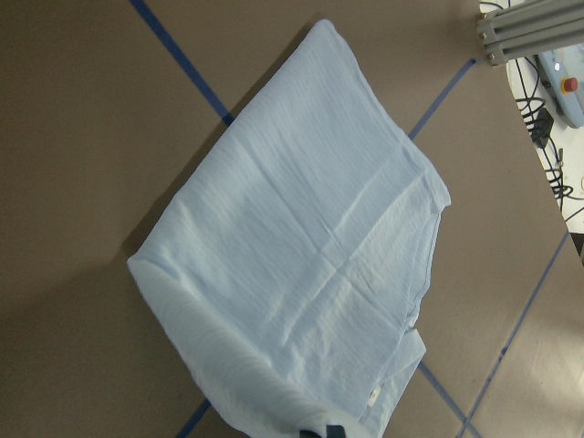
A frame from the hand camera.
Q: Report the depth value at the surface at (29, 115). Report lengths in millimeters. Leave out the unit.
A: 305
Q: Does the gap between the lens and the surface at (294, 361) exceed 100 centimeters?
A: no
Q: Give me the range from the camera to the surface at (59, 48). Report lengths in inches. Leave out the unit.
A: 12.3
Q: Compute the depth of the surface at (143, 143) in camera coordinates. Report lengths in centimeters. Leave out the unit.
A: 35.1
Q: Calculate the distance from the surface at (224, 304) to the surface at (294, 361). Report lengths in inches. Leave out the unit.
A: 4.3
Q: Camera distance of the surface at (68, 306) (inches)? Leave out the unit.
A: 12.9
